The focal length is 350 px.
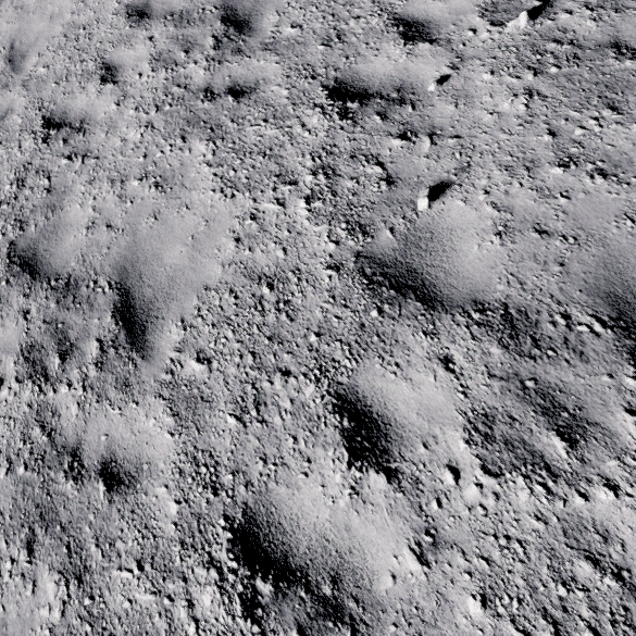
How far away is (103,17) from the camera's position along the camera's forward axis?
5308mm

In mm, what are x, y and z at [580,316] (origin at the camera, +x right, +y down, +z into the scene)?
(1753, -9, 2342)

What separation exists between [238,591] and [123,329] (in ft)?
7.61

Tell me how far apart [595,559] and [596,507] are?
26cm

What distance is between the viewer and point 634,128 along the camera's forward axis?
107 inches

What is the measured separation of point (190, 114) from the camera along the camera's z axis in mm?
4066

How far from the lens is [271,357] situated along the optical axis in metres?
2.78

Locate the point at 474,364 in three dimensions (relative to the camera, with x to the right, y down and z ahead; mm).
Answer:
(1074, 319, 2400)

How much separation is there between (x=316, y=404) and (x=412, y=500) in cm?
87

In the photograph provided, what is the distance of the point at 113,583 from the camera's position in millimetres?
2491

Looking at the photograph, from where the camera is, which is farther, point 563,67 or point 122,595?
point 563,67

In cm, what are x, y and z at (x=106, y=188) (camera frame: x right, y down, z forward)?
(-245, -150, 398)

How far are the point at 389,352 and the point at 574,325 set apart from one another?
1.22 meters

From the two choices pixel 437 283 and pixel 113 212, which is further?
pixel 113 212

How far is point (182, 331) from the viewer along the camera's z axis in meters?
3.07

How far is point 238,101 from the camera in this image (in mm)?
3939

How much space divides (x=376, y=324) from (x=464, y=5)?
3638mm

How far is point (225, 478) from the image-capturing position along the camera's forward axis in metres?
2.55

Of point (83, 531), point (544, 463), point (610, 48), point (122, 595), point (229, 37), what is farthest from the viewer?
point (229, 37)

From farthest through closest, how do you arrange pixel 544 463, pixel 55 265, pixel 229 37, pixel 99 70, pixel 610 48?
pixel 99 70 → pixel 229 37 → pixel 55 265 → pixel 610 48 → pixel 544 463

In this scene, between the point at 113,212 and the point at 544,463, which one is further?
the point at 113,212

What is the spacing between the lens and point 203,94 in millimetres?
4141

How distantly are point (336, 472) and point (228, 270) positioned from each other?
6.33ft
